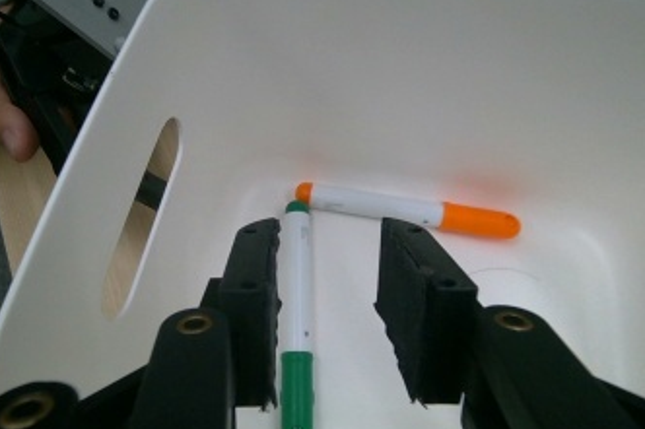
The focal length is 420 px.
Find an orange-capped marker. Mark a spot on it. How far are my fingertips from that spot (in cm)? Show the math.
Where the fingertips would meet: pixel (327, 248), depth ~ 11.2 cm
Orange-capped marker: pixel (453, 218), depth ~ 25.9 cm
Forward = object depth - fingertip depth = 25.9 - 11.2 = 14.7 cm
Right of the fingertips ~ 8.9 cm
Down from the fingertips ~ -1.0 cm
Distance = sqrt(forward**2 + right**2 + down**2) = sqrt(14.7**2 + 8.9**2 + (-1.0)**2) = 17.2 cm
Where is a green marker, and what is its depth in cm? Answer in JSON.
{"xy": [296, 247], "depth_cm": 26.1}
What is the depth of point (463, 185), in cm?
26.3
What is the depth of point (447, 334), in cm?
7.5
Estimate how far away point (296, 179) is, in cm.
27.4
